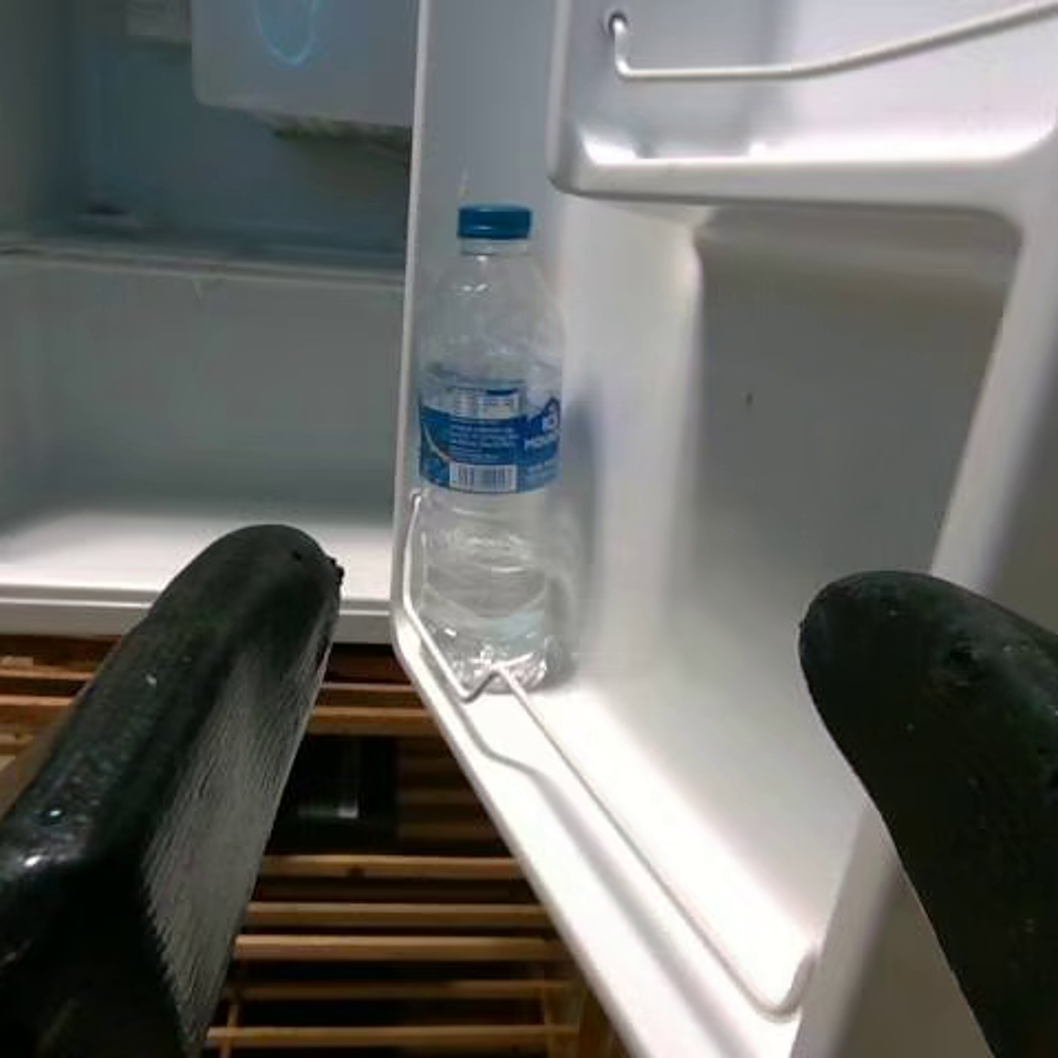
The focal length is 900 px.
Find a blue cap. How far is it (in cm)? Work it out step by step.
Position in the image: (481, 221)
Edge pixels: (459, 222), (530, 222)
Size in the image = 530 - 459 = 71 px
Real size ≈ 2.7 cm
Depth = focal length × real size / size in the image = 900 × 2.7 / 71 = 34.2 cm
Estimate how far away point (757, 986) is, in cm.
24.4
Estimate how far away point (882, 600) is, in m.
0.089
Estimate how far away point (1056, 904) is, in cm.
6.4
